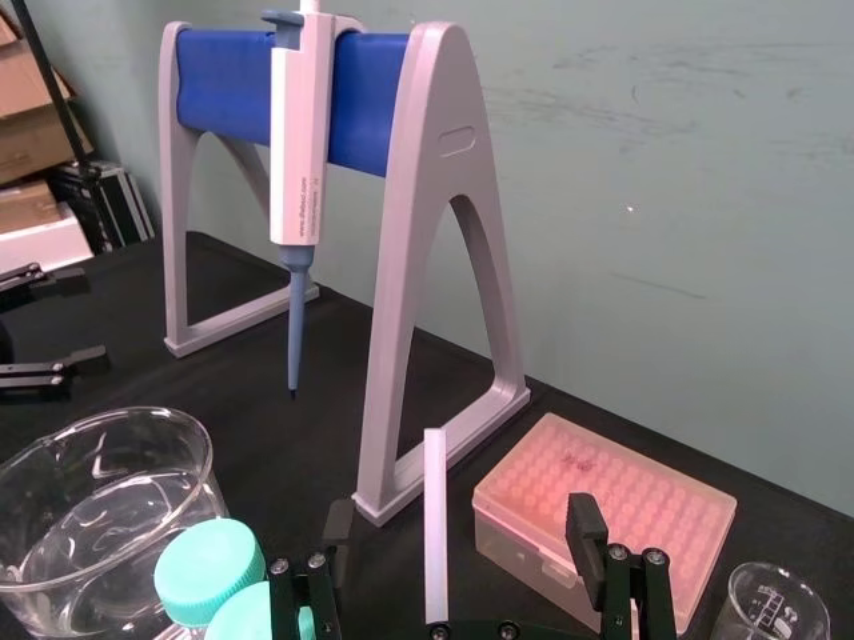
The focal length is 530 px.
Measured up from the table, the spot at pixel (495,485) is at 5.5 cm.
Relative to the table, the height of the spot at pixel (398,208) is 19.4 cm.
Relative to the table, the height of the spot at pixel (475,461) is 0.0 cm.
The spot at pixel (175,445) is 10.3 cm above the table.
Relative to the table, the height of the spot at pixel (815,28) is 24.3 cm.
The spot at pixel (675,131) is 14.9 cm above the table.
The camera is 28.6 cm above the table.
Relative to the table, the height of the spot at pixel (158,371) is 0.0 cm.
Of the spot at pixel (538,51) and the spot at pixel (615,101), the spot at pixel (615,101) is lower.
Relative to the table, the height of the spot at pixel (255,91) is 23.3 cm.
